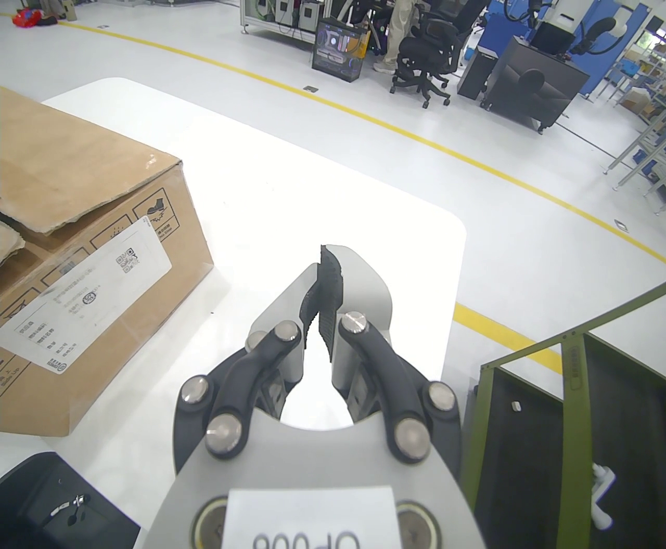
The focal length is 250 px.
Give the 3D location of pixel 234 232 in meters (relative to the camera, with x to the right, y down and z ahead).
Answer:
(-0.140, -0.055, 0.394)

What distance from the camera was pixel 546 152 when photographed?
7.646 ft

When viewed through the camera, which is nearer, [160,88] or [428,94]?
[160,88]

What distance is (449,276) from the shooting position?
16.04 inches

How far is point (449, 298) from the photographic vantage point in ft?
1.257

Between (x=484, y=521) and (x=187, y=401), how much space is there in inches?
37.62

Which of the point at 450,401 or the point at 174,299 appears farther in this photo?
the point at 174,299

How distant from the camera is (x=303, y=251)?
393mm

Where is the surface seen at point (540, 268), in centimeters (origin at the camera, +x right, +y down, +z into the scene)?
(126.8, 0.0, 136.9)

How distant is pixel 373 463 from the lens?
5.6cm

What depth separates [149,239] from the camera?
0.225 metres

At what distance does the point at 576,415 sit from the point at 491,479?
34.8cm

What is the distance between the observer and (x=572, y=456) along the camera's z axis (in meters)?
0.435

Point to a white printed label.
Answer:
(82, 296)

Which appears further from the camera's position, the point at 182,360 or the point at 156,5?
the point at 156,5

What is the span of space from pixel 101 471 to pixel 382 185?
0.573 meters

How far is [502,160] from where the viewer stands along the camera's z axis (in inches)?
80.16

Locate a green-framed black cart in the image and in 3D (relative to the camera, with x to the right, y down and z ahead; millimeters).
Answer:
(573, 360), at (602, 220, 548)

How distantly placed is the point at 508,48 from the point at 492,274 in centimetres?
282.4
